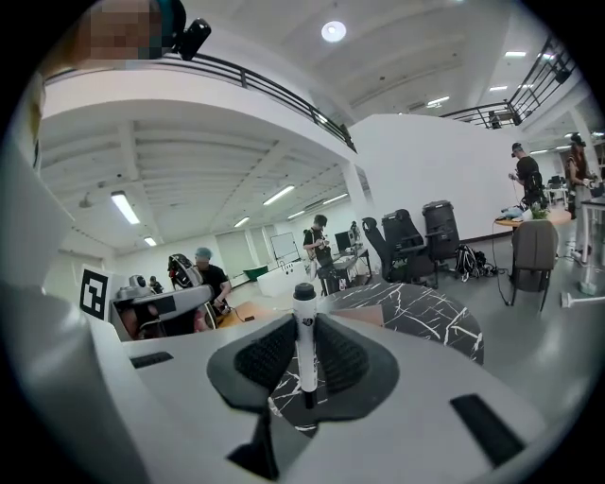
Estimate how far from the lens the spot at pixel (x=323, y=244) is. Answer in m. Answer in a sentence.
The depth of the spot at pixel (x=323, y=244) is 2.64 metres.
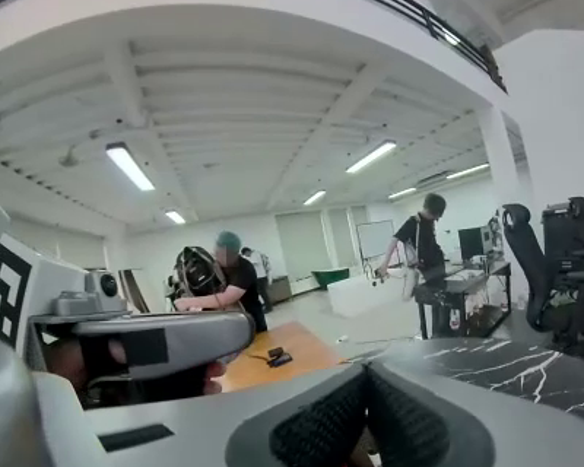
Estimate how far from the lens the spot at pixel (x=254, y=235) is. Answer in m. Answer in a sentence.
The depth of the spot at pixel (x=254, y=235) is 6.31 metres.
